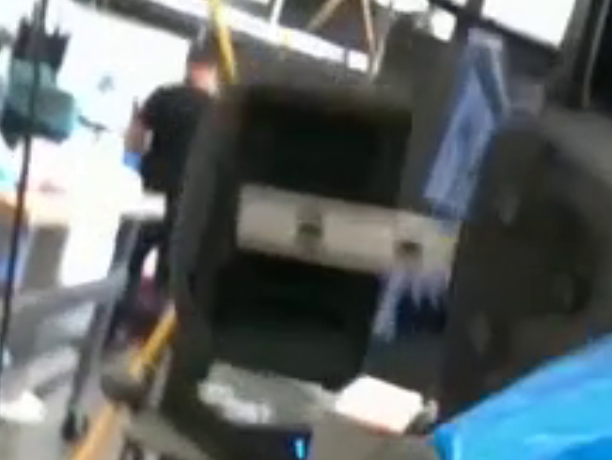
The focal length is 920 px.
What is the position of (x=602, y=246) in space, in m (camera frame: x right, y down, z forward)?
(0.052, 0.003, 0.158)

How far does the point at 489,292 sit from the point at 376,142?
4.3 centimetres

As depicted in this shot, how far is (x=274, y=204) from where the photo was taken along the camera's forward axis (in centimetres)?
19.6

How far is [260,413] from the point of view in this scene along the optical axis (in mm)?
1012

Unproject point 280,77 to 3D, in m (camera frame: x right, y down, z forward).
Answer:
(-0.005, -0.031, 0.197)

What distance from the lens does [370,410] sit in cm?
129.2

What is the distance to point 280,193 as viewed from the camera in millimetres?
197

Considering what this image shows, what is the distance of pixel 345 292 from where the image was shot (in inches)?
7.74

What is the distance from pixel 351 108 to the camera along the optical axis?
0.647 feet

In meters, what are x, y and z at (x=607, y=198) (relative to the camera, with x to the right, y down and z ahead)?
(0.052, -0.005, 0.156)

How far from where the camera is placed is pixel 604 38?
0.20 metres

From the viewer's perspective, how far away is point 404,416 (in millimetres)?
1313

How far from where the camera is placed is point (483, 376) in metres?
0.17
